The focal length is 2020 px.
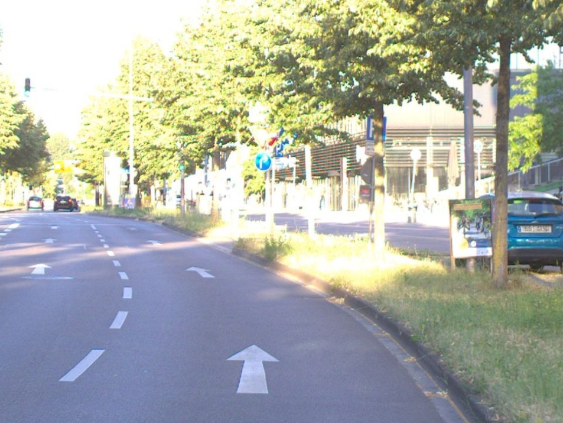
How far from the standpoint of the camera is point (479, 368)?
626 inches

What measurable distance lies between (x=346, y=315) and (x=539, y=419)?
13.4 m

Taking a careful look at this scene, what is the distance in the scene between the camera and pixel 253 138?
75.3 metres

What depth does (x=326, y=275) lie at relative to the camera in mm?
33782

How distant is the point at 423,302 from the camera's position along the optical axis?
960 inches

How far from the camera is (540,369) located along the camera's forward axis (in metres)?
15.2

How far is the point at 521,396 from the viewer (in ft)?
43.7

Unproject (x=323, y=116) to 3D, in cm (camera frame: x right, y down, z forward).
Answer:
(95, -213, 4578)

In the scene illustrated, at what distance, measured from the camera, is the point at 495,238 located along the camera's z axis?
30887mm

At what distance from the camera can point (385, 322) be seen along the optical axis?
24348 mm

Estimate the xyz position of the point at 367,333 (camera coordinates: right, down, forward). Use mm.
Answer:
(946, 1336, 22276)

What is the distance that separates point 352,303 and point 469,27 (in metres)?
5.10

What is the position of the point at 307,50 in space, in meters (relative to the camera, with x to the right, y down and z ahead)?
(0.48, -2.98, 37.83)

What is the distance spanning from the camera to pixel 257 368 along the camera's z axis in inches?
695
